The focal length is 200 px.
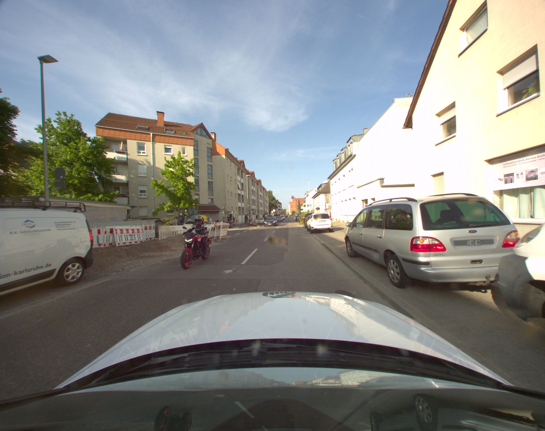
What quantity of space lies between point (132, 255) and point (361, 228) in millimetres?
8634

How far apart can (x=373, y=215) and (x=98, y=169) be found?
2717 centimetres

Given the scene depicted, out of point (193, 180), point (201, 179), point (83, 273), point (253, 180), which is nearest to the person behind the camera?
point (83, 273)

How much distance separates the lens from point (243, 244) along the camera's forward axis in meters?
11.1

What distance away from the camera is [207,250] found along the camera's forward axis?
24.0 ft

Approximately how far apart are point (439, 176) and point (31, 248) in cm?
1381

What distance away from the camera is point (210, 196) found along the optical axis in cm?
3398

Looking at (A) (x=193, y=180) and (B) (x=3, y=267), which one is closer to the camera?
(B) (x=3, y=267)

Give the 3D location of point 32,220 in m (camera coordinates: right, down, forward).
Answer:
(-4.99, 0.12, 4.17)

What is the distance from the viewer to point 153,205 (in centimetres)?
2705

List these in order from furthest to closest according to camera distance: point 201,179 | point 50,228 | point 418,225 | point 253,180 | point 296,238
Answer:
point 253,180, point 201,179, point 296,238, point 50,228, point 418,225

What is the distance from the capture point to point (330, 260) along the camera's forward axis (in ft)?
22.2

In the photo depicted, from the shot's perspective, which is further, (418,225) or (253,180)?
(253,180)

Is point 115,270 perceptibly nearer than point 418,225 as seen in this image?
No

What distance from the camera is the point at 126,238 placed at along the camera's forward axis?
13.3 metres

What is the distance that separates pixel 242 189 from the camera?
156ft

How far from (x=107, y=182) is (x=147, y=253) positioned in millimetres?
20744

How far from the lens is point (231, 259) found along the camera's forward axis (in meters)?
7.15

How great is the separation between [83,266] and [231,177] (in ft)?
112

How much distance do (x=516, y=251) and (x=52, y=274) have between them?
25.7ft

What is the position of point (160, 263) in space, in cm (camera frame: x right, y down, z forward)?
(-388, 164, 686)

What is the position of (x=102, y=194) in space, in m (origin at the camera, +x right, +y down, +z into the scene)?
(-18.13, -1.99, 21.29)

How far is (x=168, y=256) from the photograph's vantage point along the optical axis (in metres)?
8.12
